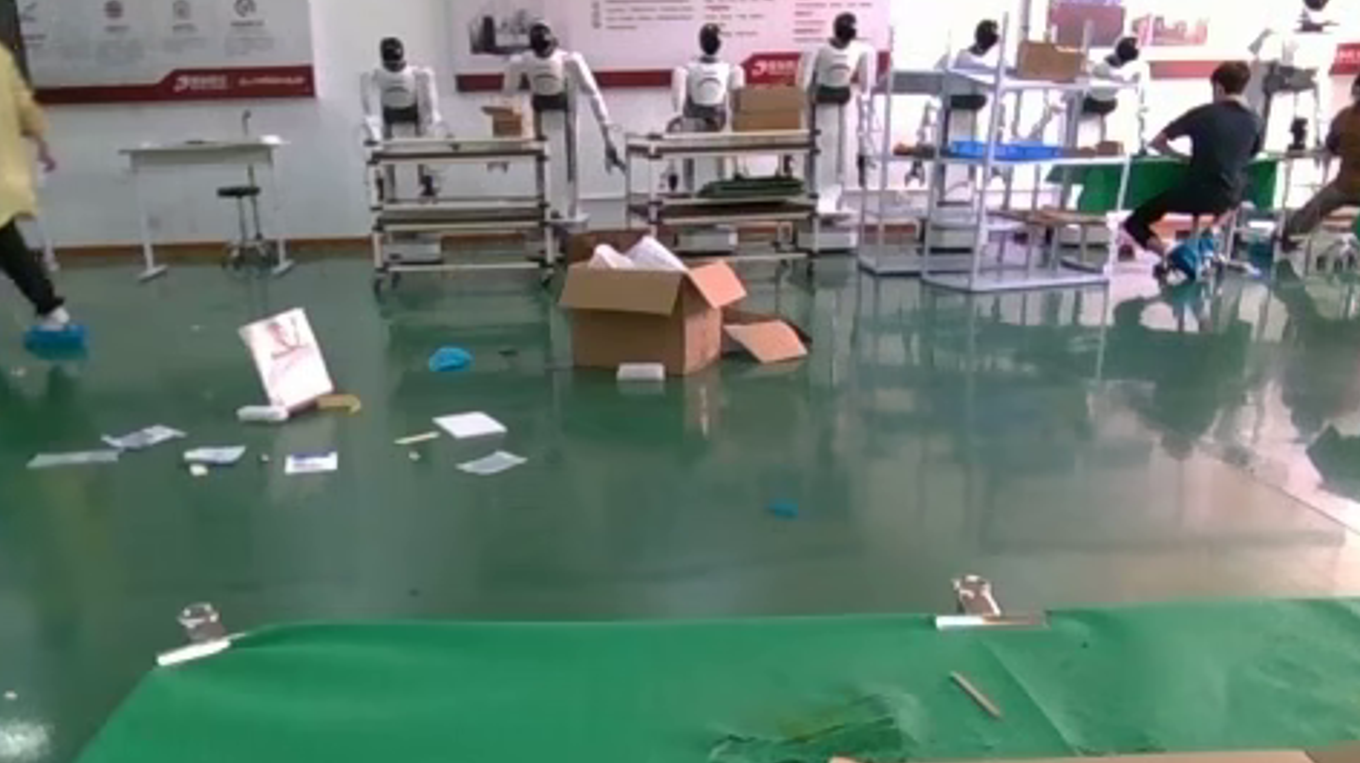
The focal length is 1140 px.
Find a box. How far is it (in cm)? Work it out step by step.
Pixel: (629, 315)
Opposite edges: (571, 318), (721, 318)
Size in pixels = 721 − 571 = 150 px
Real size ≈ 57.3 cm
Distance = focal length × real size ÷ size in pixels = 1140 × 57.3 ÷ 150 = 435.5 cm
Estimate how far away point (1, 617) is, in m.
2.458
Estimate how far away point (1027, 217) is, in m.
5.523
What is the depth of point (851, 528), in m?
2.932
